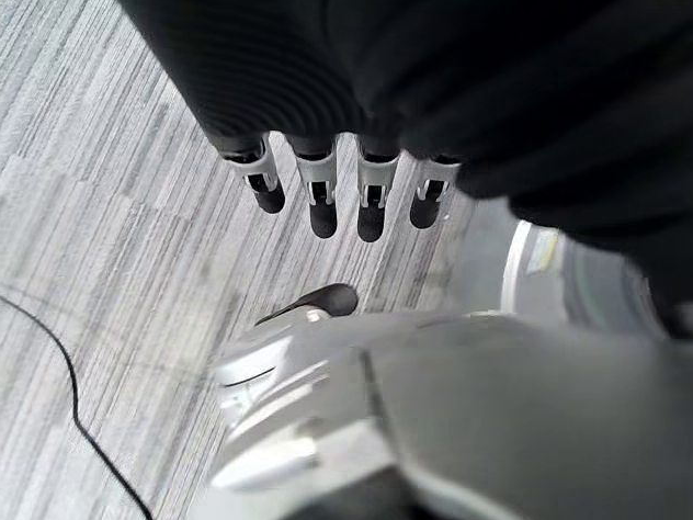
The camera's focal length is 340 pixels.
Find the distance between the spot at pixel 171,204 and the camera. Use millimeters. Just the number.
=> 568
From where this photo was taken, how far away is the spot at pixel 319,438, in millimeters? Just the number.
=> 104
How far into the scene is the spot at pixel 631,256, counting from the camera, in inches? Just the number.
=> 3.0
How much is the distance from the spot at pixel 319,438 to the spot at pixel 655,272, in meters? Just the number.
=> 0.097
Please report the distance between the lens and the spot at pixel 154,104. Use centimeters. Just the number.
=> 58.9
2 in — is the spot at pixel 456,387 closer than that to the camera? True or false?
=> False
